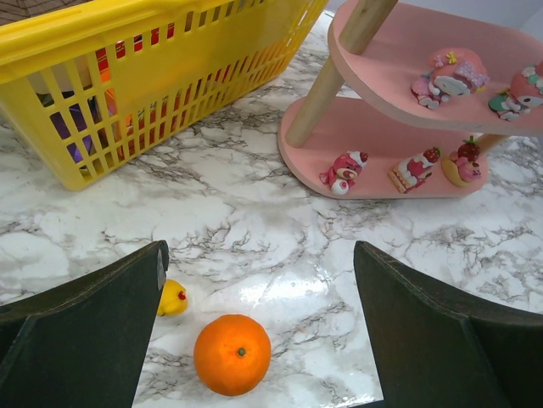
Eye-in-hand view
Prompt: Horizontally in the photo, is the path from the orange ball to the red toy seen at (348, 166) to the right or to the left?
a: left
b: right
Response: b

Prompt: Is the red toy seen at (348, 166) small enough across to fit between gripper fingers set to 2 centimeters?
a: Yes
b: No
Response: b

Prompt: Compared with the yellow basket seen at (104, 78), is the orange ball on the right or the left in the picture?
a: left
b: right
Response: b

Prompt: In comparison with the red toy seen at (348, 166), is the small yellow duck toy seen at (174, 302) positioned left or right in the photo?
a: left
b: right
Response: a

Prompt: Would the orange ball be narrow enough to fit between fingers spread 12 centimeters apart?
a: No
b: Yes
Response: b

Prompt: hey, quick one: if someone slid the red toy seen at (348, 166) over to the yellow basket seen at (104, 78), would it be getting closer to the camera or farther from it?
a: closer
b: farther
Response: a

